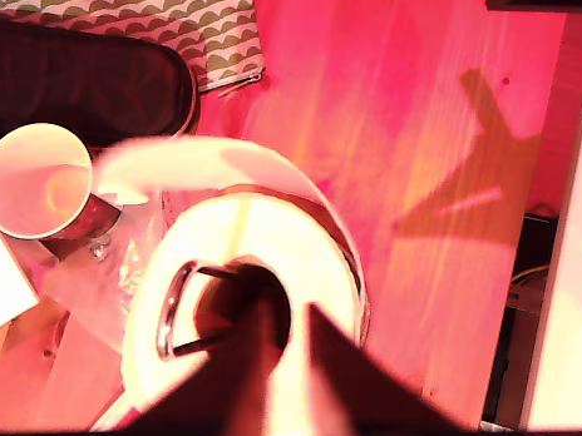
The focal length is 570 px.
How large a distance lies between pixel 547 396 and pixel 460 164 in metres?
0.172

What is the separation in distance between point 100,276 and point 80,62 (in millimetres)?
166

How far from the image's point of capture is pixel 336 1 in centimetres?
46.7

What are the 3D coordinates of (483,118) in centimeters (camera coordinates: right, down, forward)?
(14.7, -7.7, 44.0)

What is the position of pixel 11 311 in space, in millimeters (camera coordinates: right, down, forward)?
(-194, 65, 391)

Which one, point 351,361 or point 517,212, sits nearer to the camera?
point 351,361

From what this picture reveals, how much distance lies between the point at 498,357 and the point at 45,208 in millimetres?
341

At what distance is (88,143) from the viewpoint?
43.0cm

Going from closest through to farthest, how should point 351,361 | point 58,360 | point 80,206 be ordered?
1. point 351,361
2. point 80,206
3. point 58,360

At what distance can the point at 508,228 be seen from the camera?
42.5cm

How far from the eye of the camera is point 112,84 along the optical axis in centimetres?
41.4

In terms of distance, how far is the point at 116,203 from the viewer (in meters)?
0.429

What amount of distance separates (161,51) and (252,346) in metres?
0.350

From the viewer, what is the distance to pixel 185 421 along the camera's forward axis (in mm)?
83

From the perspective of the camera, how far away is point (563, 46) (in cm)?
44.2

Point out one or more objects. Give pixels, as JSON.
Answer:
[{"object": "roll", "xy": [233, 221]}]

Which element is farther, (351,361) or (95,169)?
(95,169)

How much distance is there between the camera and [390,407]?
3.41 inches
